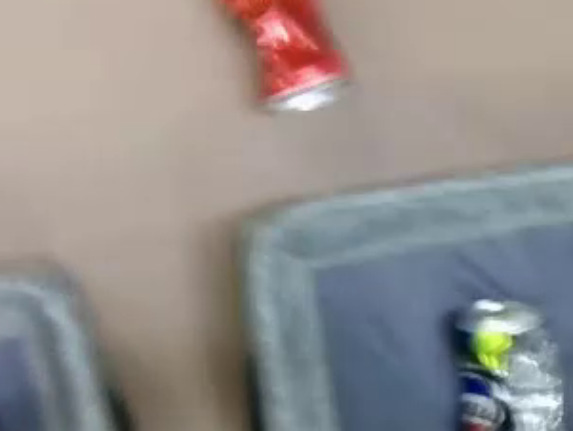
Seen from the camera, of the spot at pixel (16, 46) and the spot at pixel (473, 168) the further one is the spot at pixel (473, 168).
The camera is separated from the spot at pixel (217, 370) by three hundred ninety-six millimetres.
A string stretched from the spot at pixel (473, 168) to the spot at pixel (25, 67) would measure two hundred eighty-five millimetres.
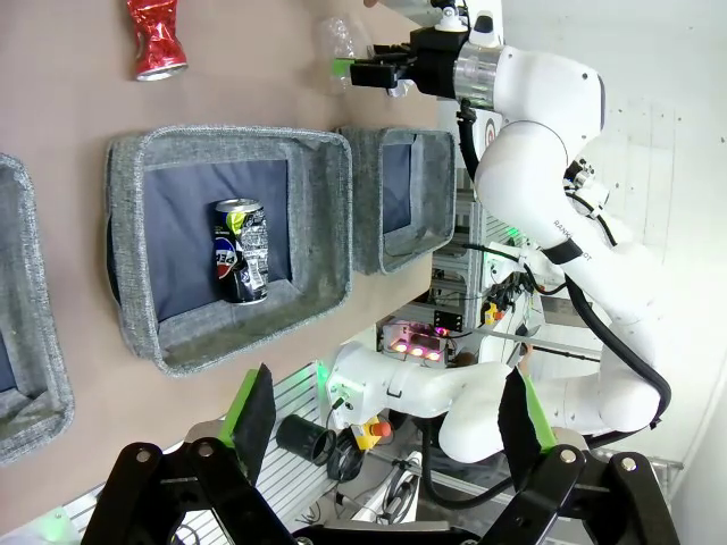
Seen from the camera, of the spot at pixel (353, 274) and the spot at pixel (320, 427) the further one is the spot at pixel (320, 427).
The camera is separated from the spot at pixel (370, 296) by seven hundred fifty-five millimetres.
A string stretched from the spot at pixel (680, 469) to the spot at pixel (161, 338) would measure four thousand one hundred twenty-four millimetres.
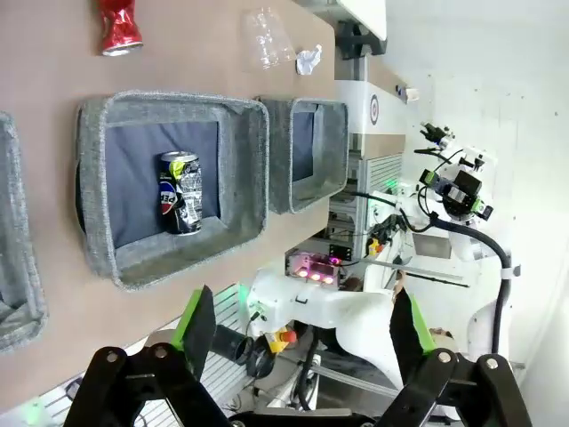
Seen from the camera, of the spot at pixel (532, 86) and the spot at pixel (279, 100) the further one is the spot at pixel (532, 86).
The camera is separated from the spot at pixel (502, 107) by two thousand four hundred twenty-three millimetres.
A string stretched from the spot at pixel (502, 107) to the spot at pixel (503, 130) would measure two hundred twenty millimetres.
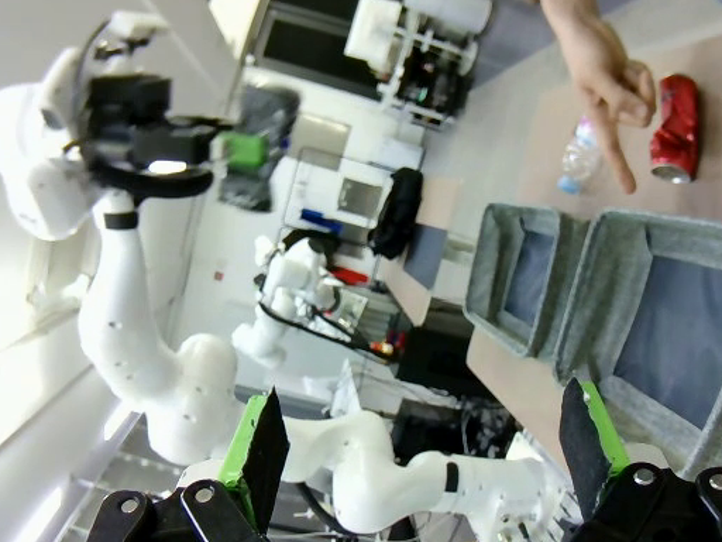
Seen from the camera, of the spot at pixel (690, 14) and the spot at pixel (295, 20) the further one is the spot at pixel (295, 20).
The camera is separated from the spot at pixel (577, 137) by seven hundred twenty millimetres.
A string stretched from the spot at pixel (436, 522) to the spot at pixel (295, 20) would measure four thousand three hundred fifty-one millimetres.
